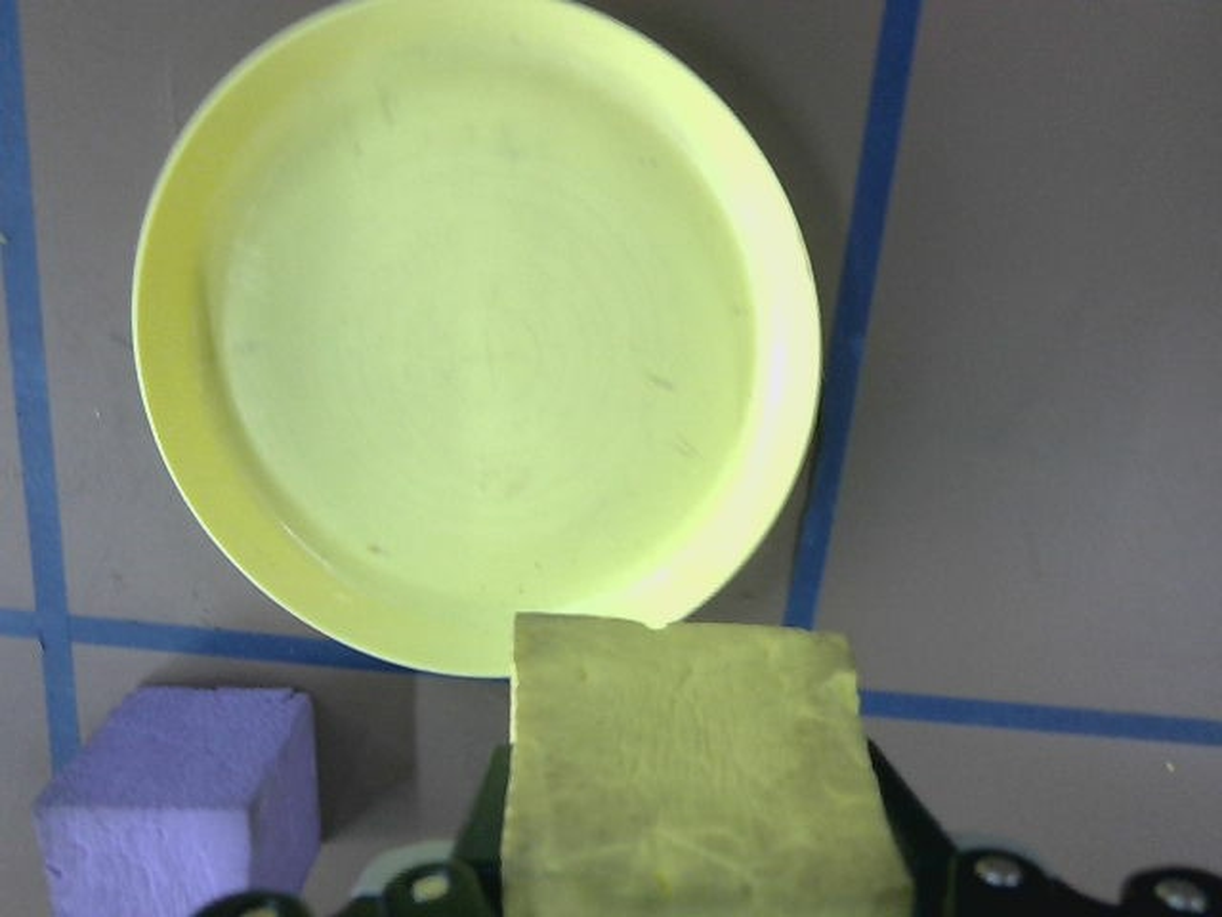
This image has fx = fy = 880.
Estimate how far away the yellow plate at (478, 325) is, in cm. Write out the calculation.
Real size ≈ 18.4 cm
Edge pixels: (134, 339), (820, 339)
Apparent size = 820 - 134 = 686 px
Distance = focal length · real size / apparent size = 880 · 18.4 / 686 = 23.6 cm
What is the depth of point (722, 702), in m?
0.143
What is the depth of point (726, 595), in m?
0.282
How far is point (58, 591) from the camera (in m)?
0.279
